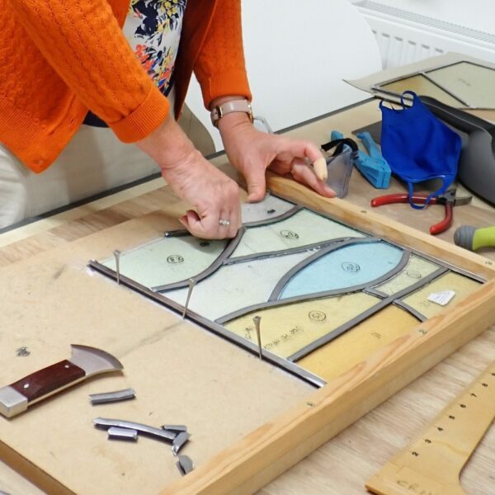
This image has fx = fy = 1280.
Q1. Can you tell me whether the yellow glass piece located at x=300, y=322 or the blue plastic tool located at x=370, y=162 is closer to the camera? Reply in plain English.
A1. Looking at the yellow glass piece located at x=300, y=322 and the blue plastic tool located at x=370, y=162, the camera sits closer to the yellow glass piece.

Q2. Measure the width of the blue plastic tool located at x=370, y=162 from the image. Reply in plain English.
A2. In reality, the blue plastic tool located at x=370, y=162 is 0.04 m wide.

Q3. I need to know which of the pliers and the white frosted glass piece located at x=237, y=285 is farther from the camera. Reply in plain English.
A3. Between the pliers and the white frosted glass piece located at x=237, y=285, the object deeper in the scene is the pliers.

